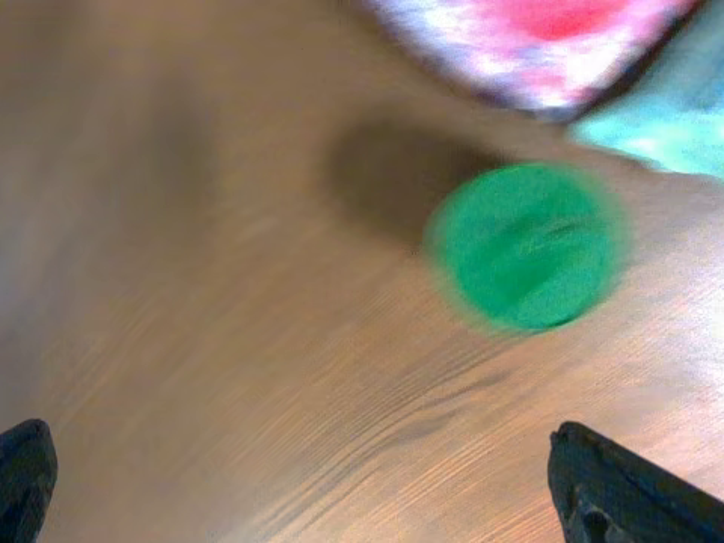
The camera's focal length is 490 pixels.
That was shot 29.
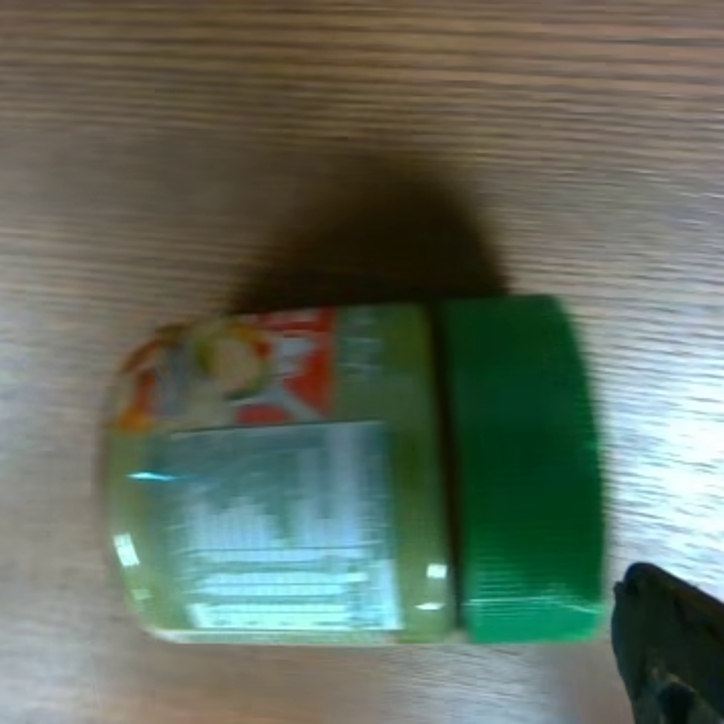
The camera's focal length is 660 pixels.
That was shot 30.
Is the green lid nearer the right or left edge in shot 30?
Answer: right
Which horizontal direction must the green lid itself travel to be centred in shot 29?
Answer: left
